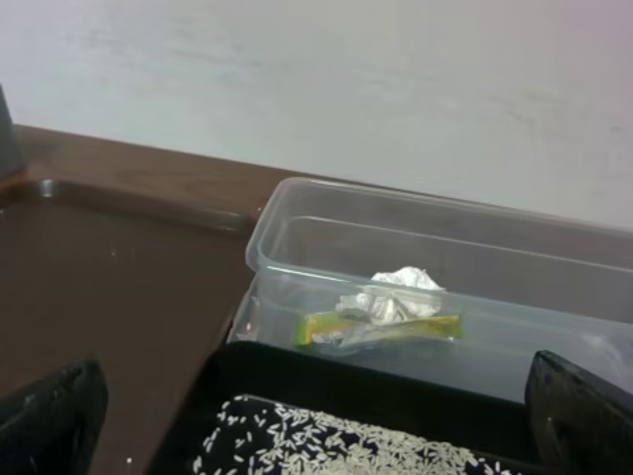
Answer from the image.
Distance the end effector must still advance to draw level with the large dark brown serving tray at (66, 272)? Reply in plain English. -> Measured along the approach axis, the fingertips are short of the large dark brown serving tray at (66, 272) by 0.250 meters.
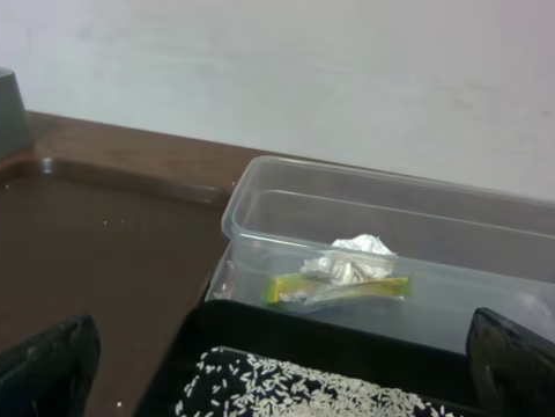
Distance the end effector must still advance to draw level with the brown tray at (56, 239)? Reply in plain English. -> Measured along the approach axis, the fingertips are short of the brown tray at (56, 239) by 0.249 meters.
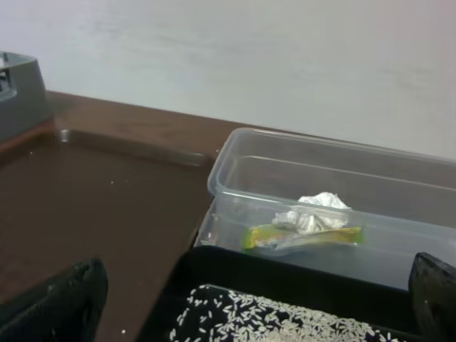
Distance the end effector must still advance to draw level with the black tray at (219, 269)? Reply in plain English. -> Measured along the approach axis, the fingertips are short of the black tray at (219, 269) by 0.135 meters.
